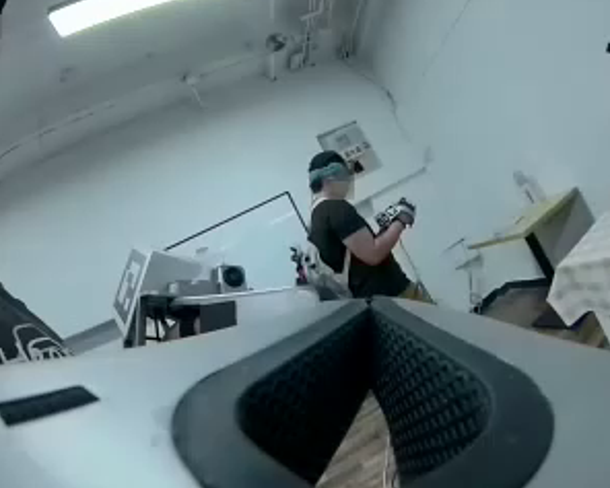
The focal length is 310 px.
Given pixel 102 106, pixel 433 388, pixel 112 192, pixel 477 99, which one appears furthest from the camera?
pixel 112 192

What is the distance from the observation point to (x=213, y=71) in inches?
98.09

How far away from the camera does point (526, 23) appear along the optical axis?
46.12 inches

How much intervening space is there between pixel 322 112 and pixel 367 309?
307.5 centimetres

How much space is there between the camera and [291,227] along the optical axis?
2.305 m

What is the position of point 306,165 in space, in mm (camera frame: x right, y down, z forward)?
(-4, -708, 2827)

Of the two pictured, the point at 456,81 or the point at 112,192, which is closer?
the point at 456,81

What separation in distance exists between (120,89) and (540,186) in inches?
136.36

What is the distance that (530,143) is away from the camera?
5.401 ft

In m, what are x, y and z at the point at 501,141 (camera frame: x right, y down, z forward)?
(1.416, -0.684, 1.873)

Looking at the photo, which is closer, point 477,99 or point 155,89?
point 477,99

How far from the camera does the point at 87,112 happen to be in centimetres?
234.8

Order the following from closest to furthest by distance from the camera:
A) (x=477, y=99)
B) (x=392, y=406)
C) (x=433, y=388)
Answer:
(x=433, y=388), (x=392, y=406), (x=477, y=99)

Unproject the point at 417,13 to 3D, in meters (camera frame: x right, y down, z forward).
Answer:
(0.852, -1.810, 1.901)

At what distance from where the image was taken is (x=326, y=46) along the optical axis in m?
2.819

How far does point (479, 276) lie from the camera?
2.767 meters

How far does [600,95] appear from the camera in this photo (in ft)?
3.392

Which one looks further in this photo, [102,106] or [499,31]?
[102,106]

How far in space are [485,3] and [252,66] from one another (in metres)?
2.216

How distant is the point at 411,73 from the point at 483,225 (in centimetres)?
158.2

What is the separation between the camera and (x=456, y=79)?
1946mm

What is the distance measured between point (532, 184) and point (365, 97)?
6.216 ft

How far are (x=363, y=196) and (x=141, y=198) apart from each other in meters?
1.996
